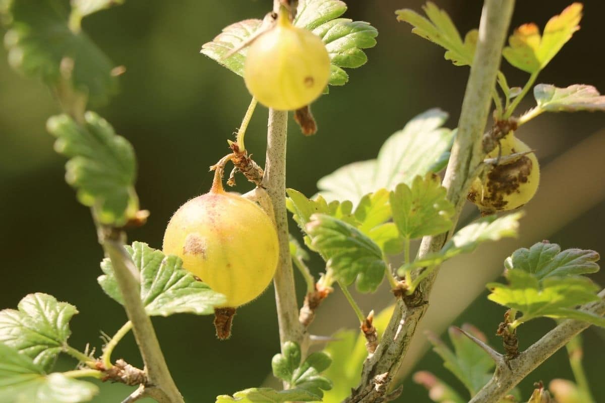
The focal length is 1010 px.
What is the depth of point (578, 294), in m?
0.129
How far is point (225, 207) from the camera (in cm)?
14.6
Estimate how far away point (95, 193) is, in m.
0.112
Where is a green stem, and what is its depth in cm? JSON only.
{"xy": [245, 124], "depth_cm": 15.2}
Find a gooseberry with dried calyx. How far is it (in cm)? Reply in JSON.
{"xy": [225, 247], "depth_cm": 14.3}
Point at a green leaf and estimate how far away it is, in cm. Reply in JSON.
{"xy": [393, 160], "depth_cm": 15.9}
